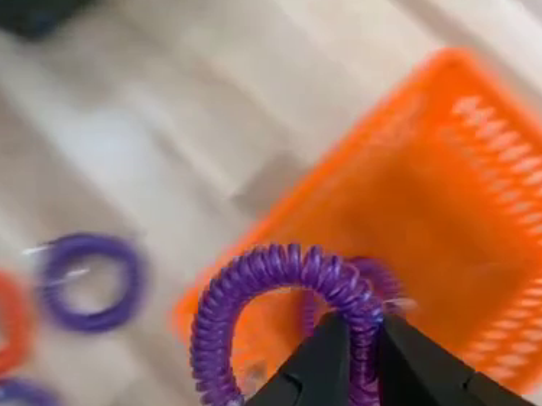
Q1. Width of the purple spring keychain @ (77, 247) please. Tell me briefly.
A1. That'd be about 5.4 cm.

